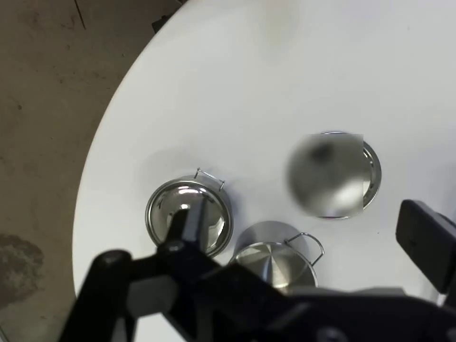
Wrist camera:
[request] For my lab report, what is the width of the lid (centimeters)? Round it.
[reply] Around 10cm
